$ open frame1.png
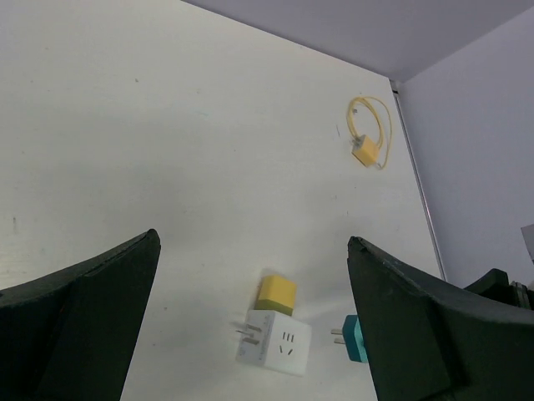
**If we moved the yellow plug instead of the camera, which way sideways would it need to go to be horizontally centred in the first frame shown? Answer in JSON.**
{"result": "left"}

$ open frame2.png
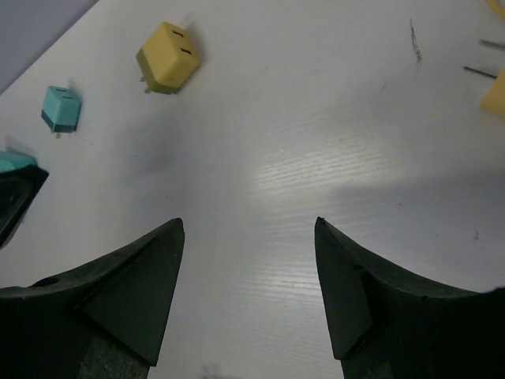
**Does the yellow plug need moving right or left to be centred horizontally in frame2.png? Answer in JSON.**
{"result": "right"}

